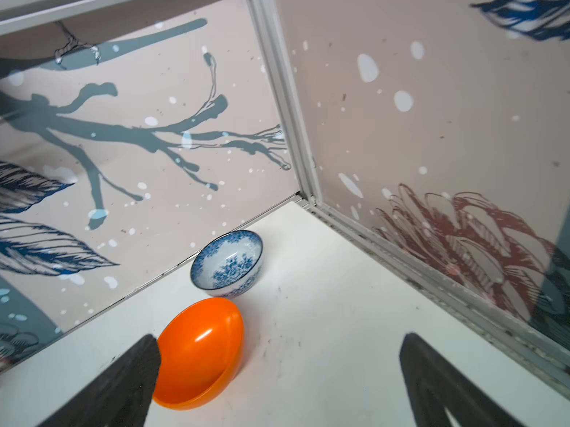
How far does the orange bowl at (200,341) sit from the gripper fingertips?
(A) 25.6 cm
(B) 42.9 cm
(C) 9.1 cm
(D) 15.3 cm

A

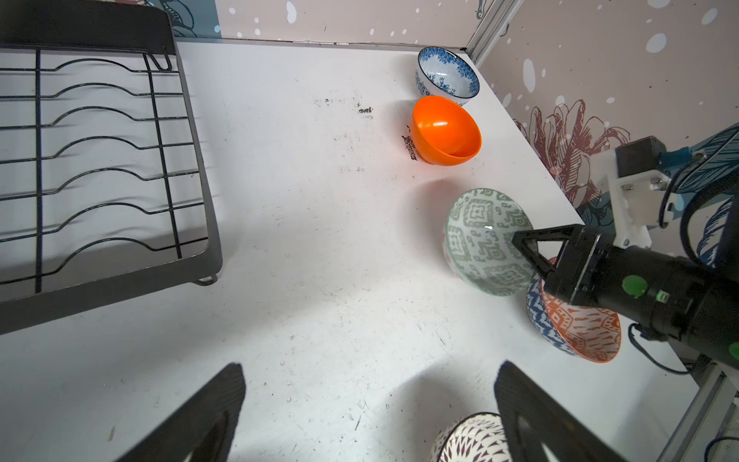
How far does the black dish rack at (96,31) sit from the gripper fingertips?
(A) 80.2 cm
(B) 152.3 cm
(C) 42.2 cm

C

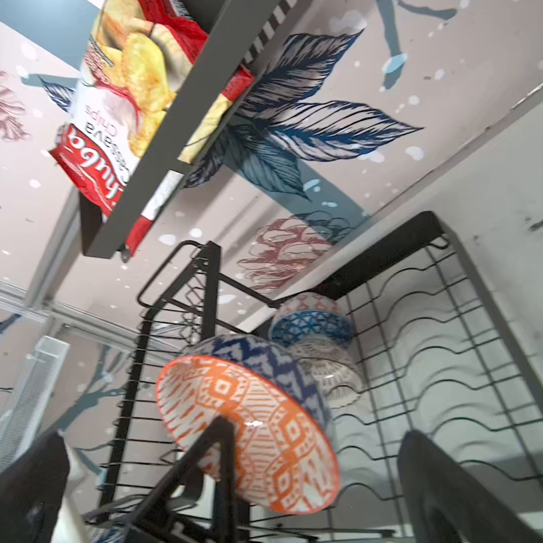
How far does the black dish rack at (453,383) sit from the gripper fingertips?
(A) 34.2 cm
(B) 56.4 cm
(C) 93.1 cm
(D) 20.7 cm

A

